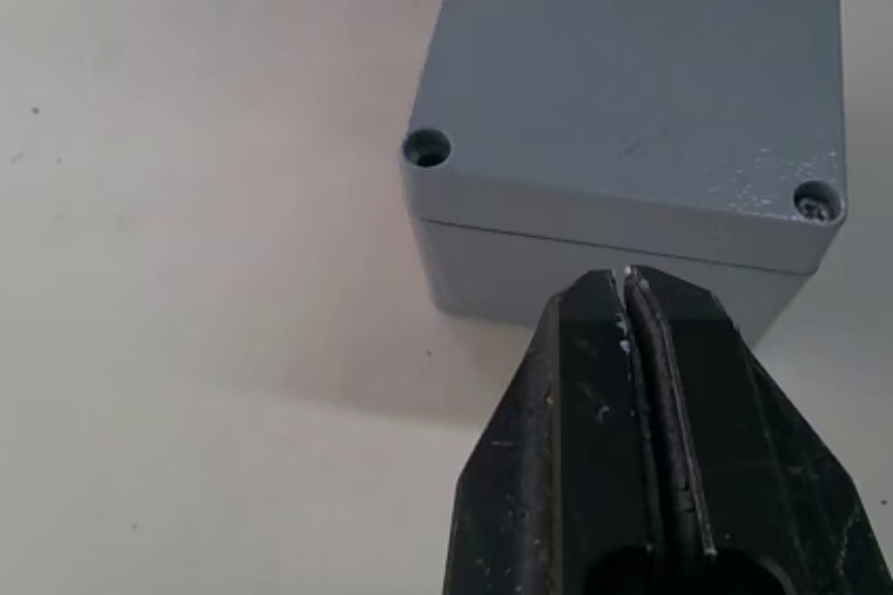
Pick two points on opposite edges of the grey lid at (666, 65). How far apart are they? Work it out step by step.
Real size ≈ 6.7 cm
Edges: (436, 33), (838, 90)
Apparent size = √((838 − 436)² + (90 − 33)²) = 406 px
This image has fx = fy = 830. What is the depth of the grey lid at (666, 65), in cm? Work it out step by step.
Distance = focal length × real size / apparent size = 830 × 6.7 / 406 = 13.7 cm
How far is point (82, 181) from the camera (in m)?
0.183
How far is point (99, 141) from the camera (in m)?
0.188
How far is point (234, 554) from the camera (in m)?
0.147
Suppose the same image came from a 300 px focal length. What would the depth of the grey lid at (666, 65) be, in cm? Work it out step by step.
Distance = focal length × real size / apparent size = 300 × 6.7 / 406 = 5.0 cm
